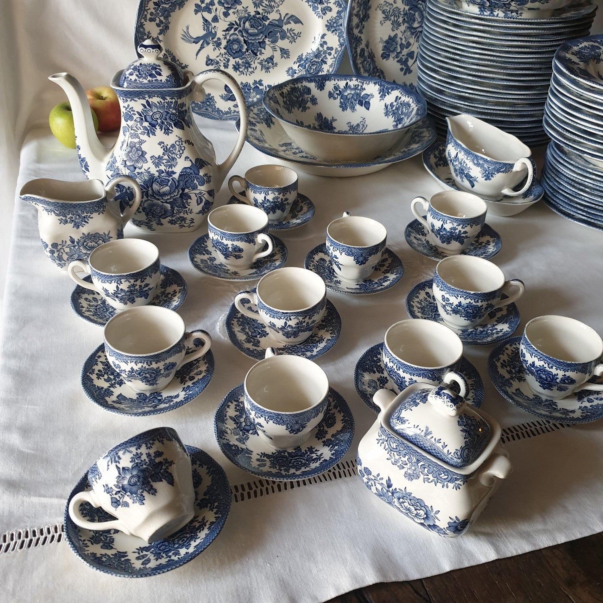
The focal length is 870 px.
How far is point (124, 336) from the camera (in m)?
0.840
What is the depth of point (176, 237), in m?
1.064
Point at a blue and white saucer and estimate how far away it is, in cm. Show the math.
Position in the image: (166, 550)
Edges: (79, 557), (230, 498)
Apparent span = sqrt((230 - 79)^2 + (557 - 498)^2) = 162 px
Physical span: about 12.8 cm
Depth = focal length * physical span / apparent span = 870 * 12.8 / 162 = 68.7 cm
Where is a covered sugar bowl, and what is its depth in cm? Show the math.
Position in the image: (433, 456)
Edges: (377, 391), (480, 512)
Apparent span = sqrt((480 - 377)^2 + (512 - 391)^2) = 159 px
Physical span: about 12.8 cm
Depth = focal length * physical span / apparent span = 870 * 12.8 / 159 = 70.0 cm
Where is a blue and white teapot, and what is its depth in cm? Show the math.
Position in the image: (157, 141)
Edges: (123, 70), (197, 226)
Apparent span = sqrt((197 - 123)^2 + (226 - 70)^2) = 173 px
Physical span: about 19.9 cm
Depth = focal length * physical span / apparent span = 870 * 19.9 / 173 = 100.1 cm
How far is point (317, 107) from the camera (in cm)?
127.7
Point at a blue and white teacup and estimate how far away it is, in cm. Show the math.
Position in the image: (140, 487)
Edges: (75, 523), (190, 459)
Apparent span = sqrt((190 - 75)^2 + (523 - 459)^2) = 132 px
Physical span: about 10.2 cm
Depth = focal length * physical span / apparent span = 870 * 10.2 / 132 = 67.2 cm
